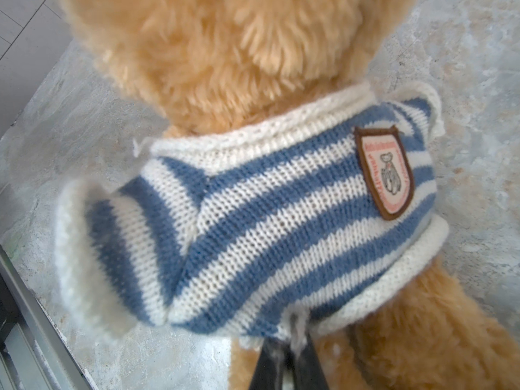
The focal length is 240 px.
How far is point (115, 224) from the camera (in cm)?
7.3
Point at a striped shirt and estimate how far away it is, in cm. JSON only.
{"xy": [244, 233], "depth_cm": 7.5}
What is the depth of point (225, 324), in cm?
7.6
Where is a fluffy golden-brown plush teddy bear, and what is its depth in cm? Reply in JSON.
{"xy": [244, 48], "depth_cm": 7.1}
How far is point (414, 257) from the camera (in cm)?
9.7
